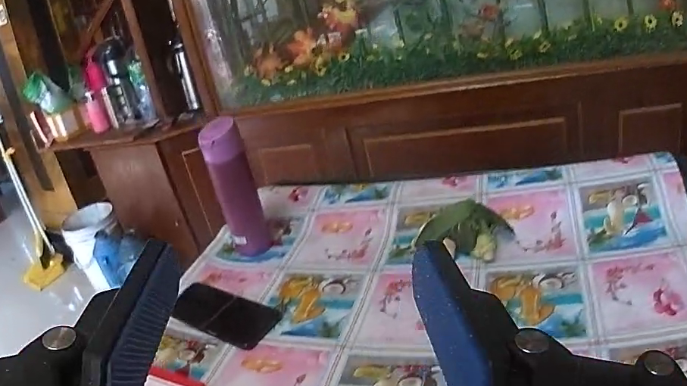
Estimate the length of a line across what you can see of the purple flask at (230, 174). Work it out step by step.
Actual size ≈ 23.5 cm
Endpoints: (212, 120), (258, 255)
Size in pixels = √((258 - 212)² + (255 - 120)²) = 143 px
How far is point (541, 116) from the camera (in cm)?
127.4
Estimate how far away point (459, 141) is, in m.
1.39
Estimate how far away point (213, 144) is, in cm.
68.9
